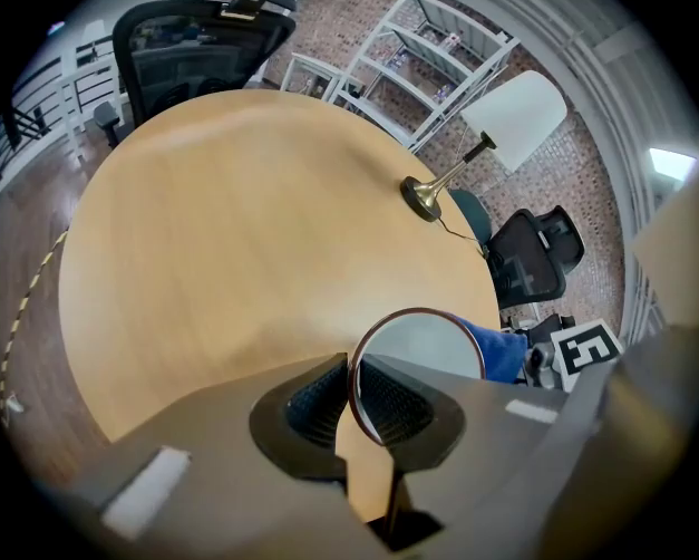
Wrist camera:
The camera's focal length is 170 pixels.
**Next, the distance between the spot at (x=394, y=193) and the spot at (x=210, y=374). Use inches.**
16.1 in

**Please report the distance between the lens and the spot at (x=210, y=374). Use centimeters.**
9.6 cm

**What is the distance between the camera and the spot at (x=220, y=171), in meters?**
0.155 m

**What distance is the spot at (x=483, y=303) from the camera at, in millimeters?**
388 mm

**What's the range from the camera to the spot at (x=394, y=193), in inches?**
13.3 in

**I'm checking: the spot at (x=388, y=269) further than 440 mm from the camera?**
no

